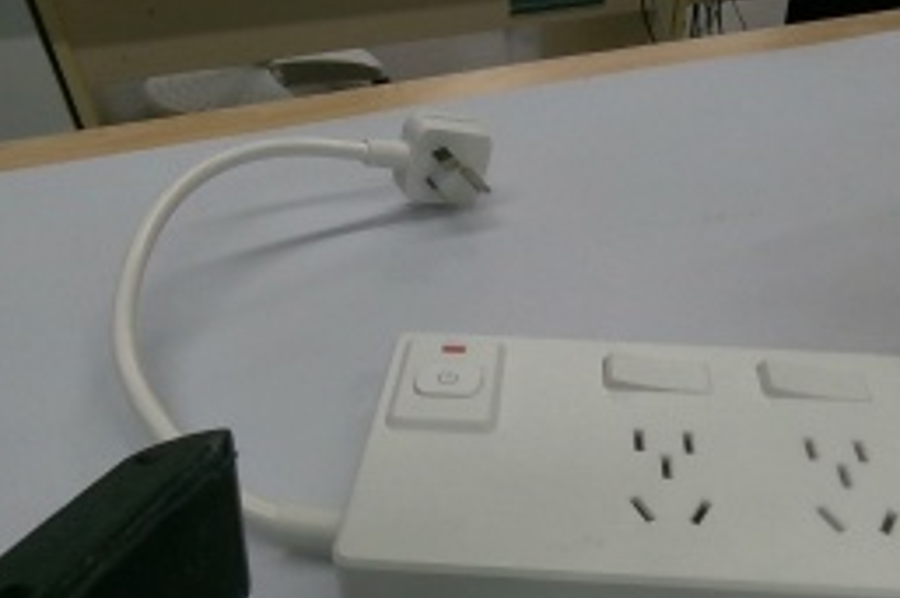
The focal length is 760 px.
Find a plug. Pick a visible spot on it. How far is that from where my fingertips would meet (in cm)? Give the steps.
Where the fingertips would meet: at (573, 456), depth ≈ 11.2 cm
Plug: at (450, 141), depth ≈ 31.2 cm
Forward = object depth − fingertip depth = 31.2 − 11.2 = 20.0 cm
Right of the fingertips ≈ -3.2 cm
Down from the fingertips ≈ -11.8 cm
Straight-line distance = √(forward² + right² + down²) = √(20.0² + (-3.2)² + (-11.8)²) = 23.4 cm
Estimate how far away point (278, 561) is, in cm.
19.6
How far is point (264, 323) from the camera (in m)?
0.27
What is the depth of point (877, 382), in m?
0.21
